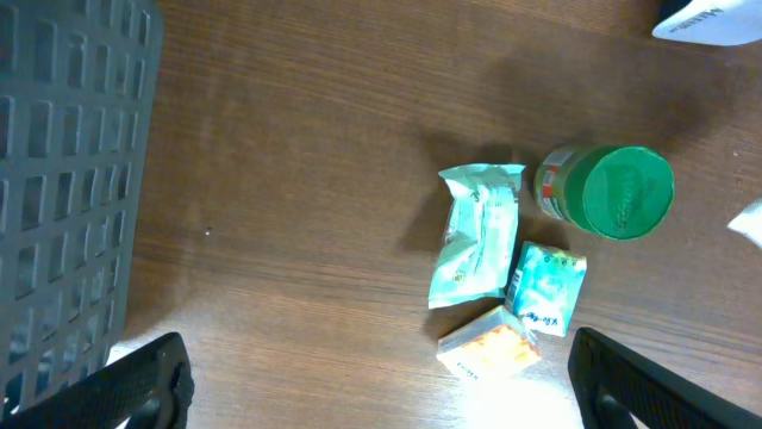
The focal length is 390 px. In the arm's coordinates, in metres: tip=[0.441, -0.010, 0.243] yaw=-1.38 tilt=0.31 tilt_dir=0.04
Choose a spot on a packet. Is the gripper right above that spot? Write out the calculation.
Packet: at (469, 279)
Going straight down, the gripper lands at: (367, 211)
Gap right in the picture ≈ 0.084 m
Gap up in the picture ≈ -0.051 m
Picture right, in the arm's axes = (cos(yaw), sin(yaw)) = (cos(-1.38), sin(-1.38)) = (0.190, -0.982)
Picture up, in the arm's axes = (-sin(yaw), cos(yaw)) = (0.982, 0.190)
Move = gap right · picture right + gap up · picture up = 0.084 · (0.190, -0.982) + (-0.051) · (0.982, 0.190) = (-0.034, -0.092) m
New position = tip + move = (0.441, -0.010) + (-0.034, -0.092) = (0.407, -0.102) m
Distance to move = √((-0.034)² + (-0.092)²) = 0.098 m
Lined up (within 0.02 m)? 0.098 ≥ 0.02, so no
